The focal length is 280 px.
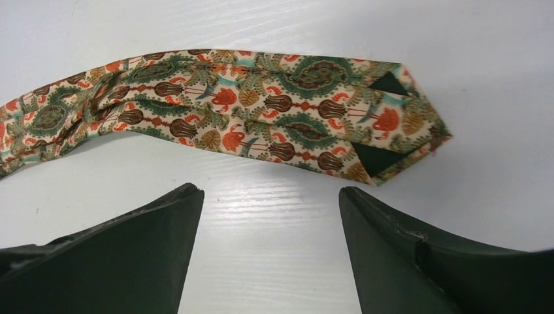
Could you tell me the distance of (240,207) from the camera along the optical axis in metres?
0.221

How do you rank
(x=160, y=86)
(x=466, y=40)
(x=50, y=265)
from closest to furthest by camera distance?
(x=50, y=265) → (x=466, y=40) → (x=160, y=86)

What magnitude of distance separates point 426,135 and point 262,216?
5.08 inches

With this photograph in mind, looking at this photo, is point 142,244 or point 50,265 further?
point 142,244

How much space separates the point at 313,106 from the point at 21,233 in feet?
1.023

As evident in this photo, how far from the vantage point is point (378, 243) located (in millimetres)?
96

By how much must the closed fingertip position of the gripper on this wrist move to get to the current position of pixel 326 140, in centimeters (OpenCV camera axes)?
(3.8, -2.8, 4.4)

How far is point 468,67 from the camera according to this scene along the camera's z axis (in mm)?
172

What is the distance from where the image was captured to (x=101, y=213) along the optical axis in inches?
9.91

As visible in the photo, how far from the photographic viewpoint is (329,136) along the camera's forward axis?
0.629 feet

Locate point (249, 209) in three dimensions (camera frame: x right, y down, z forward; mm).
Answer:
(-19, 42, 220)

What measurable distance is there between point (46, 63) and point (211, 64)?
15.6 centimetres

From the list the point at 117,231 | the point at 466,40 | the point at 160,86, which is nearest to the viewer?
the point at 117,231

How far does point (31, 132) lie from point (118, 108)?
0.340 feet

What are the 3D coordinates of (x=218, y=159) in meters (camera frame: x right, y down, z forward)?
(-0.043, 0.003, 0.218)

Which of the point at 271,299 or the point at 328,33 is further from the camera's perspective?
the point at 271,299

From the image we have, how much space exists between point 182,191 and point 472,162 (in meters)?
0.178

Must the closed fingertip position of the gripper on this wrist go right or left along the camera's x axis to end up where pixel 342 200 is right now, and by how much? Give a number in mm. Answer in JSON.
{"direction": "right", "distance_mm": 38}

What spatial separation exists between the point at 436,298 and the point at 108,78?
0.246 metres

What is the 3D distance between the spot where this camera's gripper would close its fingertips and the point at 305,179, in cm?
6.2

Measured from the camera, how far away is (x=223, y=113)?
0.200 meters

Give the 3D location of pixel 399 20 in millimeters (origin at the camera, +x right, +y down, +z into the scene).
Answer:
(78, -85, 175)

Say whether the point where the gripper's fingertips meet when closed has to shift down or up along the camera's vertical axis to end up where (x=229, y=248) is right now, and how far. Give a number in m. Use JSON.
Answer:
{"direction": "down", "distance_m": 0.057}

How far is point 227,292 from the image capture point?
0.237m

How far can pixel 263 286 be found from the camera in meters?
0.229

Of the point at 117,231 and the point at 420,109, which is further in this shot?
the point at 420,109

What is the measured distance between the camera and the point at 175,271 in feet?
0.360
